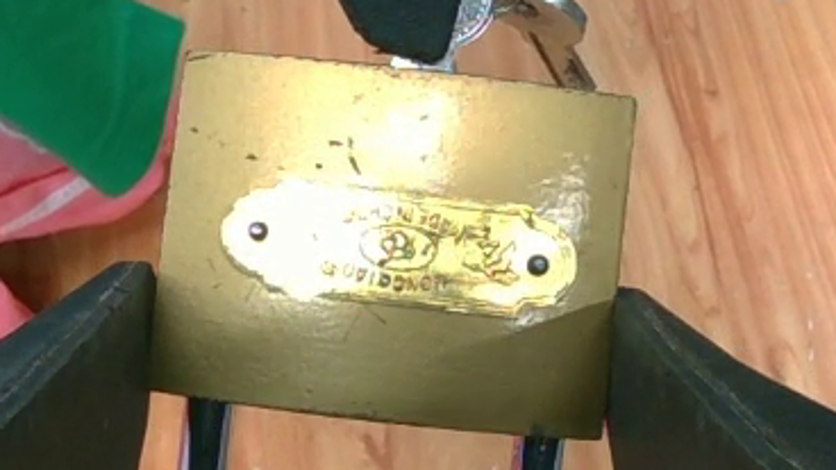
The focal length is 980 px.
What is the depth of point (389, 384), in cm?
13.6
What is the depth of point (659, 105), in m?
0.38
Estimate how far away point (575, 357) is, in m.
0.14
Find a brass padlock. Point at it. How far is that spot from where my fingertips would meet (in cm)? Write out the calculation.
Where the fingertips would meet: at (380, 302), depth ≈ 14.9 cm
Brass padlock: at (391, 239), depth ≈ 13.7 cm
Forward = object depth − fingertip depth = 13.7 − 14.9 = -1.2 cm
Right of the fingertips ≈ 0.2 cm
Down from the fingertips ≈ -1.0 cm
Distance = √(forward² + right² + down²) = √((-1.2)² + 0.2² + (-1.0)²) = 1.6 cm
